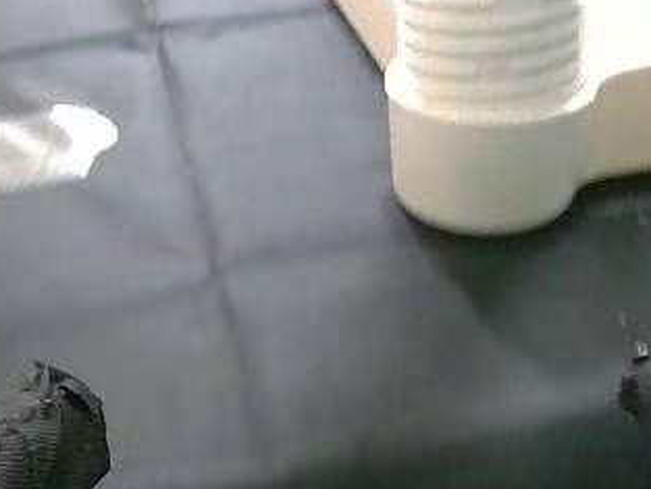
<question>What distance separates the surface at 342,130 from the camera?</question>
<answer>32.1 centimetres</answer>
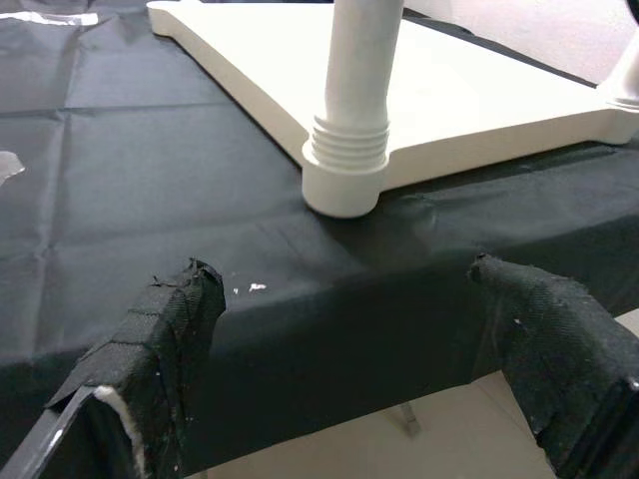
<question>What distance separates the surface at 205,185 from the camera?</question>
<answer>28.4 centimetres</answer>
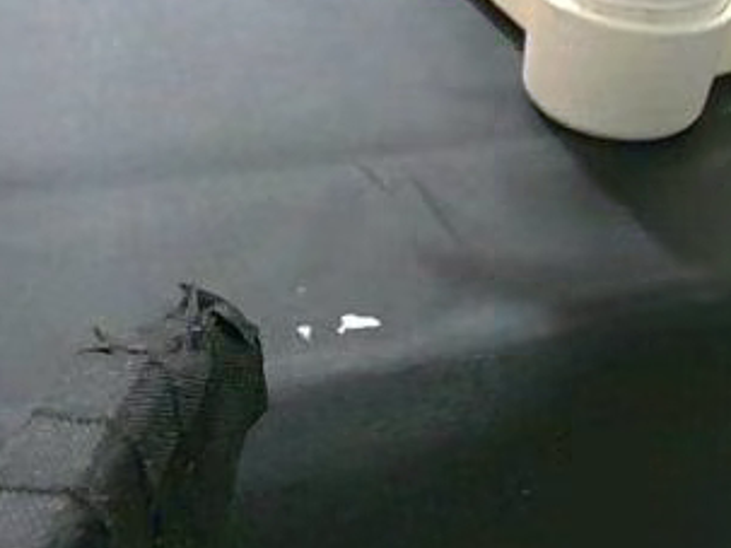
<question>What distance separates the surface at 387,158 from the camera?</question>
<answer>25.4 centimetres</answer>
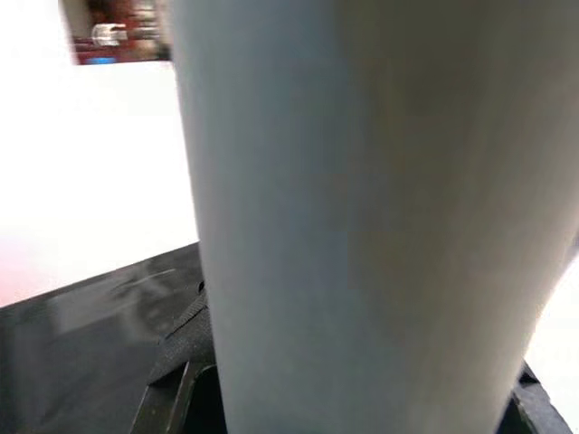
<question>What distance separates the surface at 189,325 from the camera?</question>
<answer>7.4 centimetres</answer>
